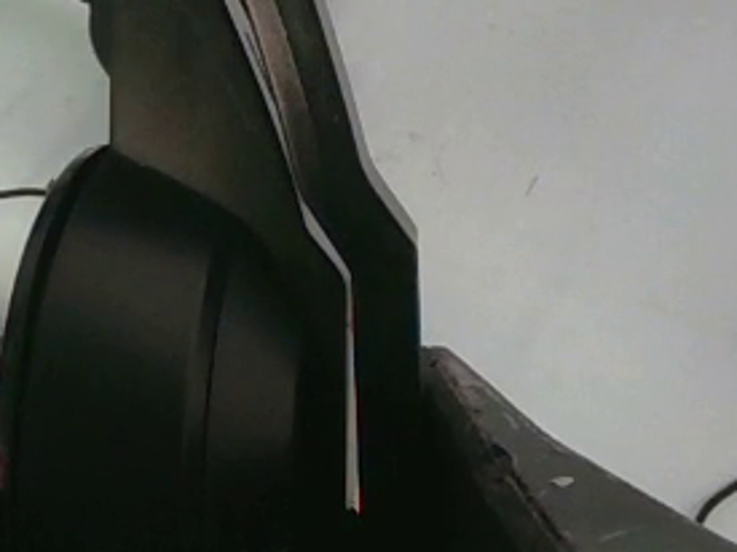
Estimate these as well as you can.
From the lens, the point at 54,288 is about 102 millimetres away.
The camera depth at the point at 389,218 is 119 millimetres.
Measured from the camera, the point at 183,196 is 113 millimetres away.
Of the two, the point at 430,427 and the point at 71,510, the farther is the point at 430,427.
The real-world distance between the point at 54,288 and the point at 272,470 is approximately 26 millimetres.
